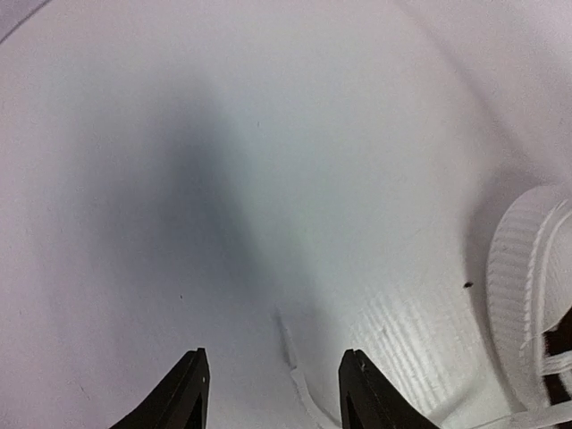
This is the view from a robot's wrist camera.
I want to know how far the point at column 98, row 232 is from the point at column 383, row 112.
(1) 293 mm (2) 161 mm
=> 2
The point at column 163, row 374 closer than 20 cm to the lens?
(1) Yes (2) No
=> 1
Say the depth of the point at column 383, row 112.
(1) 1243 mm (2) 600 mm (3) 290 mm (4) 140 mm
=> 4
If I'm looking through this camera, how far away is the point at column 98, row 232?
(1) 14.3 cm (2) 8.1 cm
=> 1
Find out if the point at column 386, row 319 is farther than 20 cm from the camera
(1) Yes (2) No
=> 2
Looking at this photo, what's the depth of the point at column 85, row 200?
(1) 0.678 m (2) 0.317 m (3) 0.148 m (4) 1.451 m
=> 3
